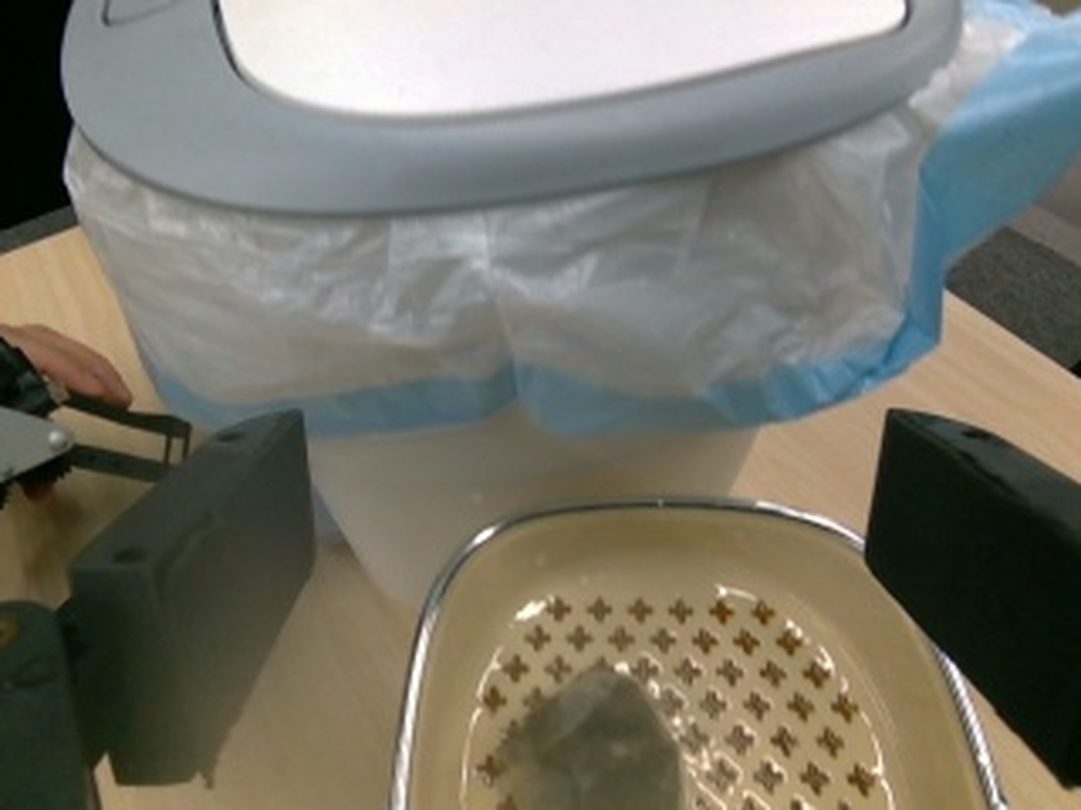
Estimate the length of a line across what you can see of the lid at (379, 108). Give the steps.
True span ≈ 16.4 cm
Edge pixels: (72, 108), (880, 108)
Span in pixels = 880 - 72 = 808 px
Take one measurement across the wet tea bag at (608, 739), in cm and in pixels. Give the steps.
True span ≈ 4.4 cm
Edge pixels: (508, 739), (670, 739)
Span in pixels = 670 - 508 = 162 px
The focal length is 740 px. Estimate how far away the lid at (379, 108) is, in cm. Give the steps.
Distance from the camera = focal length × true span / span in pixels = 740 × 16.4 / 808 = 15.0 cm
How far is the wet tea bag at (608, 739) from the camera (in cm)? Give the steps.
Distance from the camera = focal length × true span / span in pixels = 740 × 4.4 / 162 = 20.1 cm
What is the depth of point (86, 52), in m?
0.162
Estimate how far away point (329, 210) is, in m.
0.132
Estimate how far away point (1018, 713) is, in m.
0.073
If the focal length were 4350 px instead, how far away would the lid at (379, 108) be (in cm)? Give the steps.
Distance from the camera = focal length × true span / span in pixels = 4350 × 16.4 / 808 = 88.3 cm
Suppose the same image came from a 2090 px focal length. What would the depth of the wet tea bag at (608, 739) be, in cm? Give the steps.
Distance from the camera = focal length × true span / span in pixels = 2090 × 4.4 / 162 = 56.8 cm
